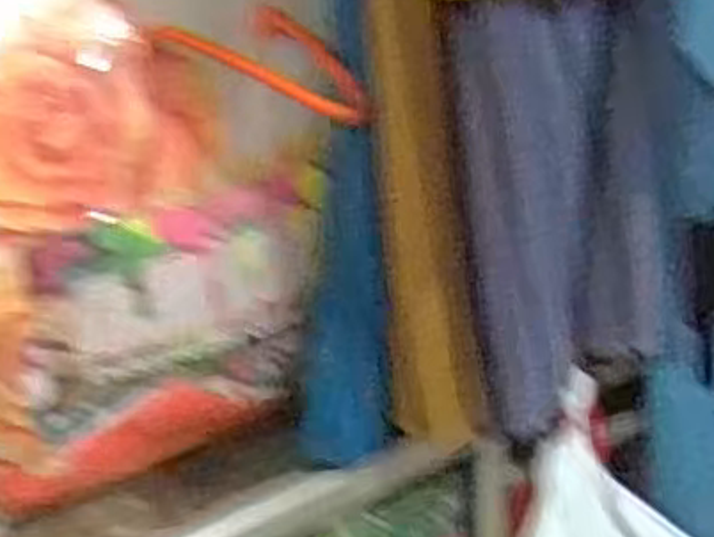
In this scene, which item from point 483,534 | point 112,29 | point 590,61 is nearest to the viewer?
point 112,29

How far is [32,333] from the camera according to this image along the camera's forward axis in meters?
0.920

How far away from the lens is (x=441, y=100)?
35.84 inches

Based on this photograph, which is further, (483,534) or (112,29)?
(483,534)

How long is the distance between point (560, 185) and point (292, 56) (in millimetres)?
259

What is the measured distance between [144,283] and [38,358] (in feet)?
0.337

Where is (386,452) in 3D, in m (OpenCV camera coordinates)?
(0.026, 0.160, 1.001)

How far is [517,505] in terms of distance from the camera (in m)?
1.150

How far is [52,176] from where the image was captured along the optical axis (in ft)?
2.952

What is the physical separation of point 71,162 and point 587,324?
52.8 centimetres

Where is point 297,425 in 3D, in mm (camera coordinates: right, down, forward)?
(-53, 140, 1022)

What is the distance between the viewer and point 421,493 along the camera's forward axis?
1.099 meters

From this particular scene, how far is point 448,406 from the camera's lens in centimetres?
97.8

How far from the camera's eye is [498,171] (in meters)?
0.976

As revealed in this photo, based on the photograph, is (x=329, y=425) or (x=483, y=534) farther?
(x=483, y=534)

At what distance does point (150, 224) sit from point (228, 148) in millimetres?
93

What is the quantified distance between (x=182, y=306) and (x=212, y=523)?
188mm

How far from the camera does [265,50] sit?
985mm

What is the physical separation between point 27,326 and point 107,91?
7.67 inches

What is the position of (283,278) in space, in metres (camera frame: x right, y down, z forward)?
(-0.064, 0.009, 1.008)

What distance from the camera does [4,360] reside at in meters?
0.913

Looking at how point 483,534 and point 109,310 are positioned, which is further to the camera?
point 483,534

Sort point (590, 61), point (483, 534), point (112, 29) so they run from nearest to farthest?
1. point (112, 29)
2. point (590, 61)
3. point (483, 534)
